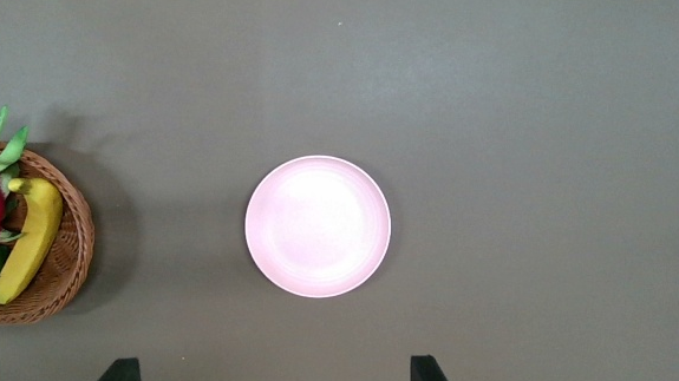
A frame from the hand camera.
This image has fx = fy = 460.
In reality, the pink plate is 197 mm wide.
